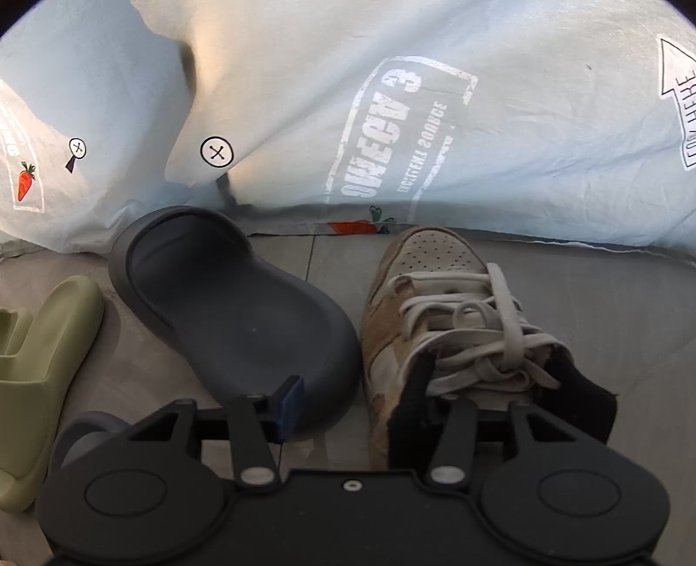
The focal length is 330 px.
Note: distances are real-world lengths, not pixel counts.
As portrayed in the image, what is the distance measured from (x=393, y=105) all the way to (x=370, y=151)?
0.045 m

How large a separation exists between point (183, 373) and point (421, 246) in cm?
19.4

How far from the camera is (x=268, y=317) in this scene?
0.208 m

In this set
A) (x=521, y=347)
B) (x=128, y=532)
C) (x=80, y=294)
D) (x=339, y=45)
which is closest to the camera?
(x=128, y=532)

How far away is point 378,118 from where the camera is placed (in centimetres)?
21.5

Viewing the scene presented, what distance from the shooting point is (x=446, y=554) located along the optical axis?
1.56 inches

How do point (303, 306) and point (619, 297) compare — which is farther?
point (619, 297)

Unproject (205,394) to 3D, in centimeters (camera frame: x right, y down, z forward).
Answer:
(-10.6, 6.5, 20.8)

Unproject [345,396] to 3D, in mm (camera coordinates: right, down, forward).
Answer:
(-5, 56, 190)

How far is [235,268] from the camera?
0.737 ft

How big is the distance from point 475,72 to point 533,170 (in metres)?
0.104

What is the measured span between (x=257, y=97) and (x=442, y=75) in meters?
0.135

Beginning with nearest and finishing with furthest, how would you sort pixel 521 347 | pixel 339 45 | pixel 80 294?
1. pixel 521 347
2. pixel 339 45
3. pixel 80 294

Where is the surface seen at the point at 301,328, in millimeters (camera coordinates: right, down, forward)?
(-33, 16, 203)

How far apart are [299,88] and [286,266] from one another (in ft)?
0.483

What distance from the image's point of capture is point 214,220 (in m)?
0.209

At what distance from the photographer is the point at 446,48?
0.163 metres

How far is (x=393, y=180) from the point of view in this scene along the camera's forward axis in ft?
0.860

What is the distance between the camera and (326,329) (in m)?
0.202

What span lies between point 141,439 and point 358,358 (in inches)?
5.52

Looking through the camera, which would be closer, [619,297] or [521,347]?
[521,347]

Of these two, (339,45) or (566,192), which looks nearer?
(339,45)

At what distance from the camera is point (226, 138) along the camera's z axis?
0.223m
